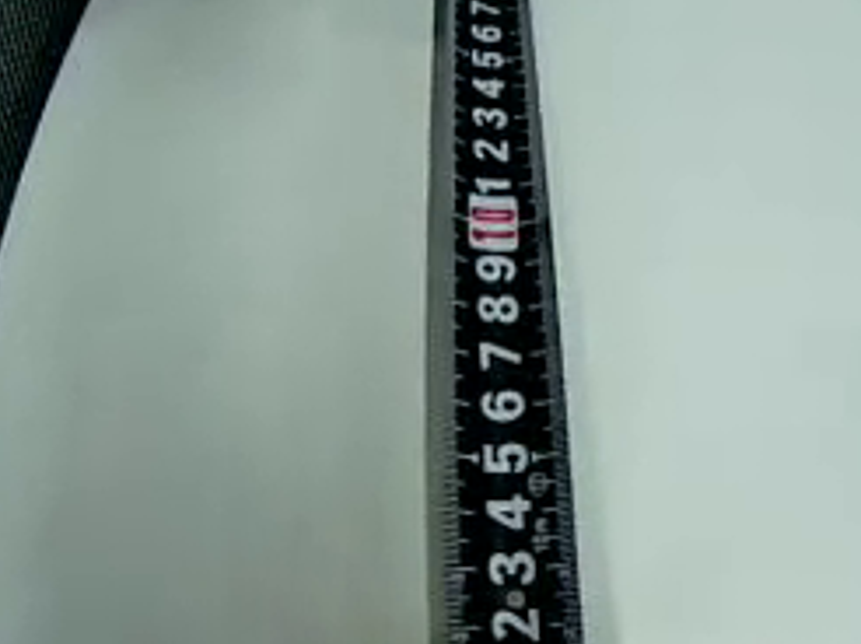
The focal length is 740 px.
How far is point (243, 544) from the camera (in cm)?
14.0
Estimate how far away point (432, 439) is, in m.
0.143
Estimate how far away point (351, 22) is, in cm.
19.5
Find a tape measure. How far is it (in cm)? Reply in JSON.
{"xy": [509, 635], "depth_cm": 11.7}
